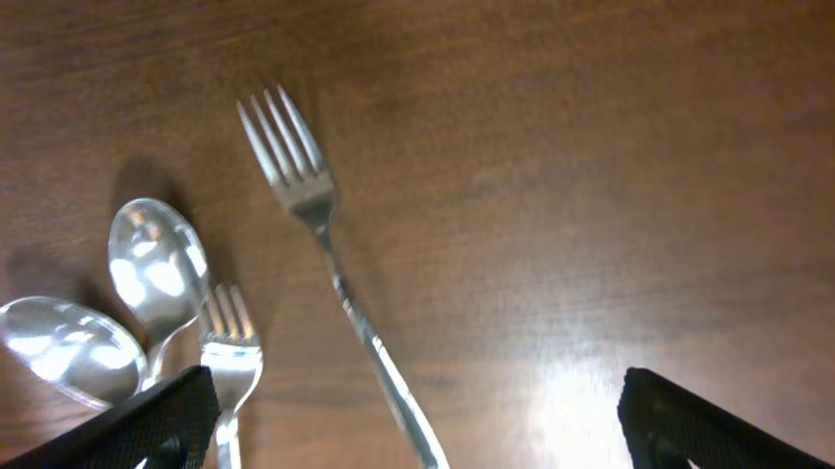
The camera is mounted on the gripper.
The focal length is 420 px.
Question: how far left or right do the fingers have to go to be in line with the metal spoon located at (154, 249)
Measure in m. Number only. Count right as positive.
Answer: -0.112

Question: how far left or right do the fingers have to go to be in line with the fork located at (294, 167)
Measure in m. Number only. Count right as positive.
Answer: -0.051

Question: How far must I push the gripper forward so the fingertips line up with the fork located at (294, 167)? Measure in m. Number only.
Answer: 0.103

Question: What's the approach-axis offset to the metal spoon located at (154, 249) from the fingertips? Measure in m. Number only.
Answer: 0.089

